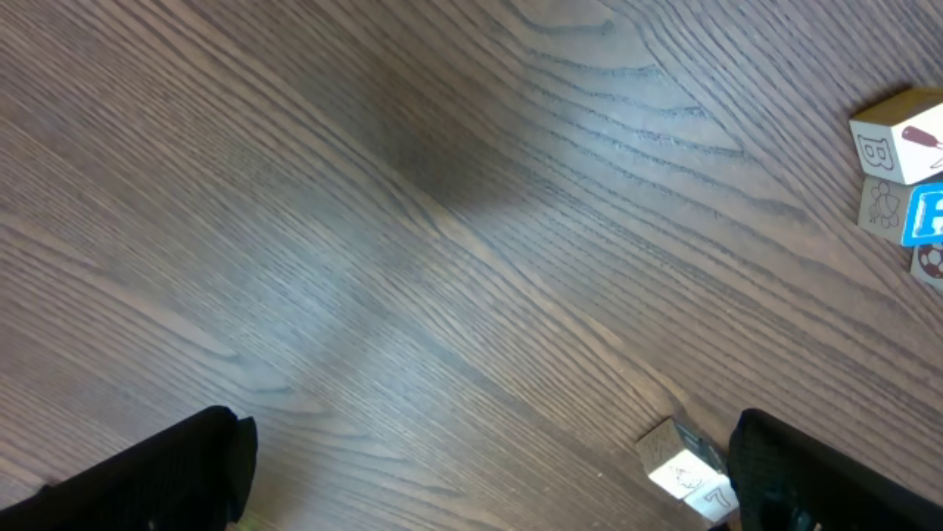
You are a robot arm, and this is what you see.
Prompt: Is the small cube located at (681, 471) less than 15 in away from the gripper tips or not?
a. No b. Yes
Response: b

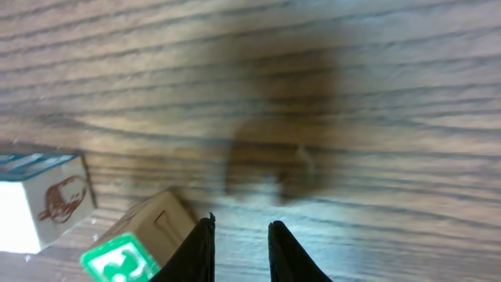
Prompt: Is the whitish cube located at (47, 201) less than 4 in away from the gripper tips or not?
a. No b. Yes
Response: b

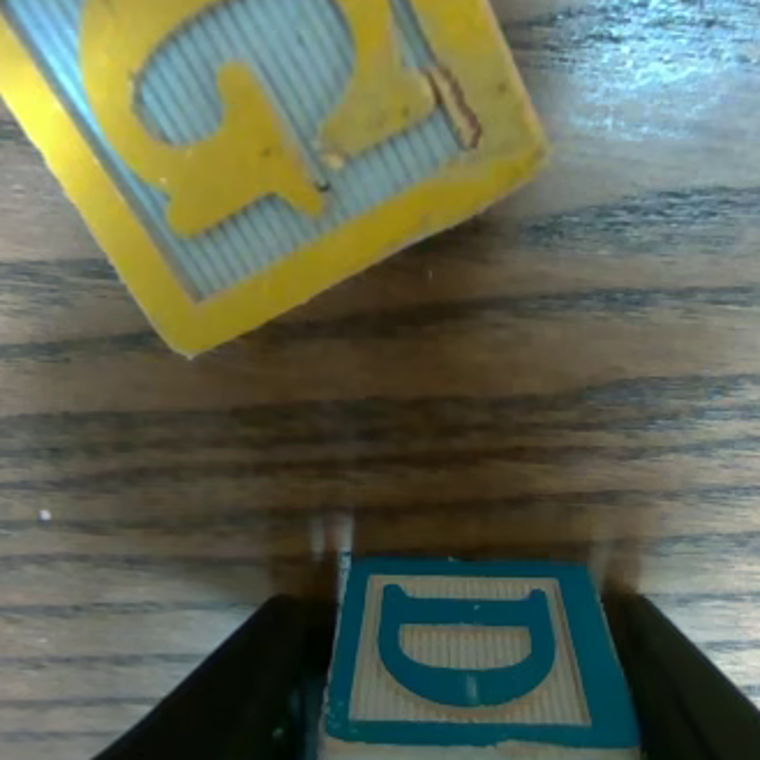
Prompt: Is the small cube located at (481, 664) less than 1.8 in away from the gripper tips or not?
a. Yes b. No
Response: a

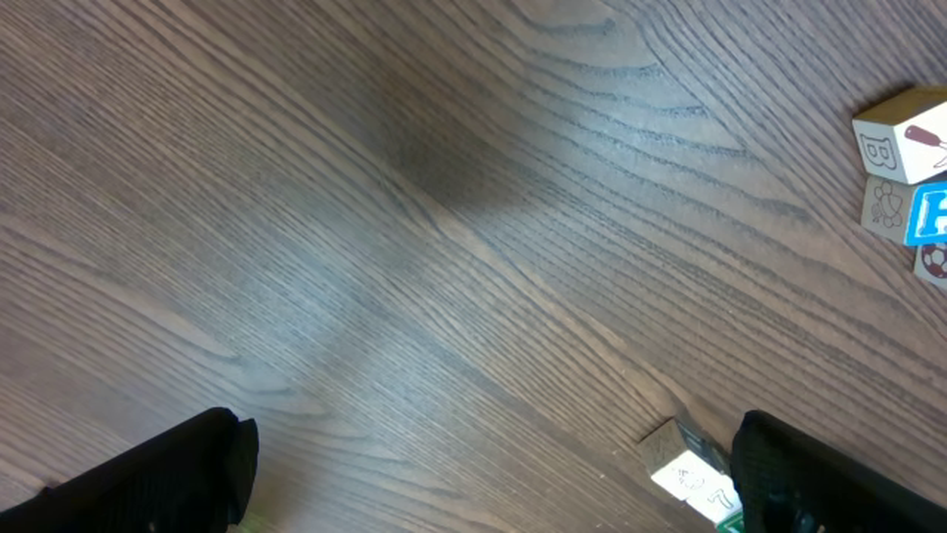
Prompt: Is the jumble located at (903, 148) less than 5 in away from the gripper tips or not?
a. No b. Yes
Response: a

